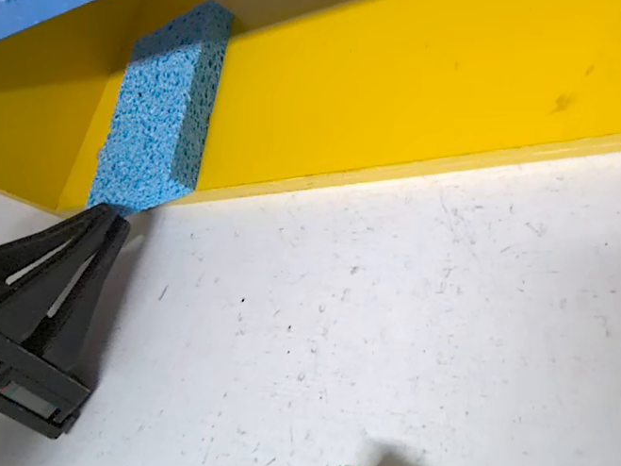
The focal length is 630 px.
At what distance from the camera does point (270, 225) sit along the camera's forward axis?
0.351 m

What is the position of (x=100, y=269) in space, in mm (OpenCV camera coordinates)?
(-106, 17, 405)

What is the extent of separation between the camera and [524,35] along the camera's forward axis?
25.6 centimetres

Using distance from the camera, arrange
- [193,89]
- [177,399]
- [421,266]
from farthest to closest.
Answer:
[193,89] → [177,399] → [421,266]

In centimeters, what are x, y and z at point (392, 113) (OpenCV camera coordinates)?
(3.9, -5.2, 29.7)

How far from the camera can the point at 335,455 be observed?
0.270 m

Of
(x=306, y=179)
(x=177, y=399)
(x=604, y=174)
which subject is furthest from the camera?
(x=177, y=399)

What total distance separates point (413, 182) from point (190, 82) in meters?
0.169

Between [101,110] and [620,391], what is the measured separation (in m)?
0.419

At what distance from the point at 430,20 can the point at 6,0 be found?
16.2cm

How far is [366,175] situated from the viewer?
0.303 meters

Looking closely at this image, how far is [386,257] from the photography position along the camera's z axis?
28.6 cm

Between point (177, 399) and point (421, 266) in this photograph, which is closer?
point (421, 266)

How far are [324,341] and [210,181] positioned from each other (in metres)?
0.127

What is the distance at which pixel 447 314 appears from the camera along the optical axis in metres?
0.252

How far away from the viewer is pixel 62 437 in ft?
1.355

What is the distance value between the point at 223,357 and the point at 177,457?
0.152ft

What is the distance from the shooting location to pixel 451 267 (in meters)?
0.258

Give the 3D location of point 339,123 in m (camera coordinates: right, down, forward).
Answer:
(0.016, -0.051, 0.322)

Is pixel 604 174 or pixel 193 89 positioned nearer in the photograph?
pixel 604 174

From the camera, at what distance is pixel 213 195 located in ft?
1.267

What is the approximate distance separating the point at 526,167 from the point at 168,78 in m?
0.250

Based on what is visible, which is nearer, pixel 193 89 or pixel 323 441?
pixel 323 441
